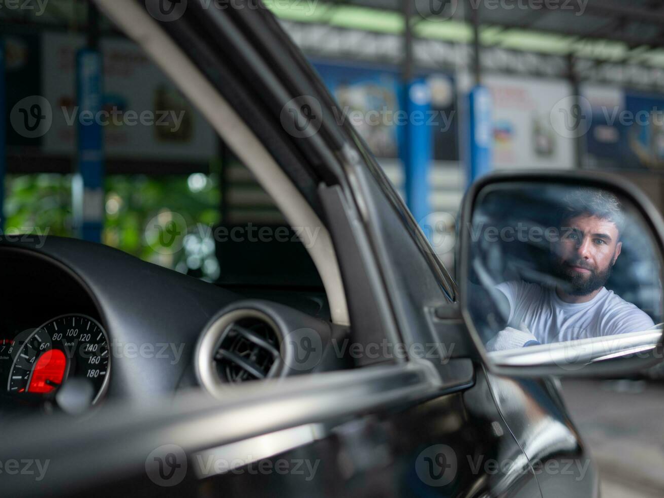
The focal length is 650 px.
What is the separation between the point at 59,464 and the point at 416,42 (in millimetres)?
18499

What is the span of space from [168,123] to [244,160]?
25.2 feet

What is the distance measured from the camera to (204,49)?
0.82 m

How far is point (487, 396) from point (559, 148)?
440 inches

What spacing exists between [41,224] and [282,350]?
119cm

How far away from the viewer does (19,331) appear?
1.11 m

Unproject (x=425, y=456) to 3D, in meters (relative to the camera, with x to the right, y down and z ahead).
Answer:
(0.13, 0.29, 0.90)

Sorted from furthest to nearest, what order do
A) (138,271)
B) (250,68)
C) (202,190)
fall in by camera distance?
(202,190)
(138,271)
(250,68)

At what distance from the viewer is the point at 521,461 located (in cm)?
109

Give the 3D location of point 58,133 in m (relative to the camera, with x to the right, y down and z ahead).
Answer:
(-3.26, -1.38, 7.77)

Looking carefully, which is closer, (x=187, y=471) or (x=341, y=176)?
(x=187, y=471)

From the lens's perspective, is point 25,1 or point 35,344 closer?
point 35,344

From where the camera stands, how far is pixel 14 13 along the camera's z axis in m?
7.79

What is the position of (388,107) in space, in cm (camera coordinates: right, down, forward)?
(83, -208, 959)

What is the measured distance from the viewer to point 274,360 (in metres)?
0.88

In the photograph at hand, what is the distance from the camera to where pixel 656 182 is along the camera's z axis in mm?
13435

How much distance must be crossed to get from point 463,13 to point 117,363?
14618mm

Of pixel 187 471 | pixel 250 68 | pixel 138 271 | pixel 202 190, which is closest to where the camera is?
pixel 187 471

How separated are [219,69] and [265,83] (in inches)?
2.4

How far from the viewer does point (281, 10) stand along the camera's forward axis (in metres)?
12.0

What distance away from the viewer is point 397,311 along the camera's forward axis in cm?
90

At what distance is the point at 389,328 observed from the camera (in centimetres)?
90

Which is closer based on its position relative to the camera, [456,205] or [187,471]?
[187,471]
